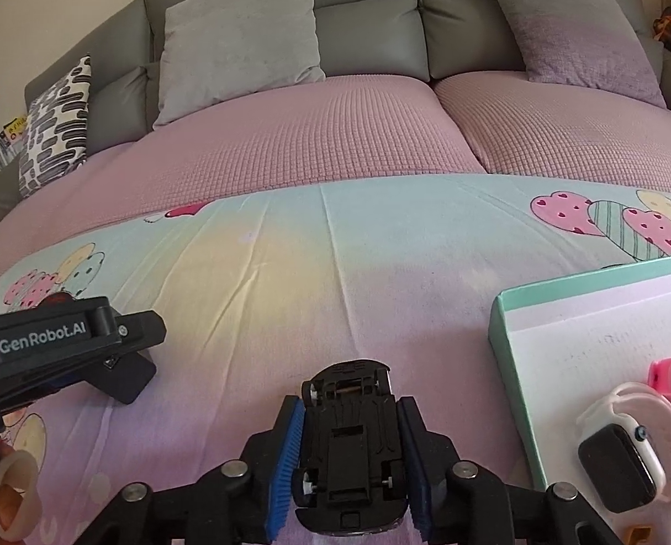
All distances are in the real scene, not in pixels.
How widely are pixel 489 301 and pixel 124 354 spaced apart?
18.8cm

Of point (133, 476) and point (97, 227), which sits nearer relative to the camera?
point (133, 476)

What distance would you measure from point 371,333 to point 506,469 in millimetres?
91

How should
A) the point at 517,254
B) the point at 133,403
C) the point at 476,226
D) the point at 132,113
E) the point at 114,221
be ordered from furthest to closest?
the point at 132,113 > the point at 114,221 > the point at 476,226 > the point at 517,254 > the point at 133,403

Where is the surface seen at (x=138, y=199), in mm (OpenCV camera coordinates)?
(-264, -106, 397)

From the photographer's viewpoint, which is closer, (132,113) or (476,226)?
(476,226)

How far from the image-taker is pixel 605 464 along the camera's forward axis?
7.9 cm

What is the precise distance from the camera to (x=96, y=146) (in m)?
0.835

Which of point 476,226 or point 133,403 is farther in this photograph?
point 476,226

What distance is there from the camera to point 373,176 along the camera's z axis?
1.087 feet

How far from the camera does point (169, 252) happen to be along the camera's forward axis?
0.845ft

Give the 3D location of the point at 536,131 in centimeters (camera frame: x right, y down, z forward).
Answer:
(24.2, -18.2, 34.0)

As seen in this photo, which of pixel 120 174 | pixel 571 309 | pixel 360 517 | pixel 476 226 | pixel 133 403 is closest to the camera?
pixel 360 517

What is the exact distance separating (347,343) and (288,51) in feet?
2.235

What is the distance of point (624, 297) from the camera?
0.443ft

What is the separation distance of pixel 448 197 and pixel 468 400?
0.158 metres

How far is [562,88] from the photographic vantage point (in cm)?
46.6

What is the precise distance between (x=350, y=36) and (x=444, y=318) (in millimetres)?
763

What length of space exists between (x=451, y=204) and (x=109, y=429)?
10.56 inches

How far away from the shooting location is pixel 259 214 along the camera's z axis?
0.269 m

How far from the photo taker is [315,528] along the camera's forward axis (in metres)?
0.078

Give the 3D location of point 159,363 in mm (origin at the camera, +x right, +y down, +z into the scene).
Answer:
(-106, 51, 178)

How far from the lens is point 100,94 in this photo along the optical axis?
2.602 feet
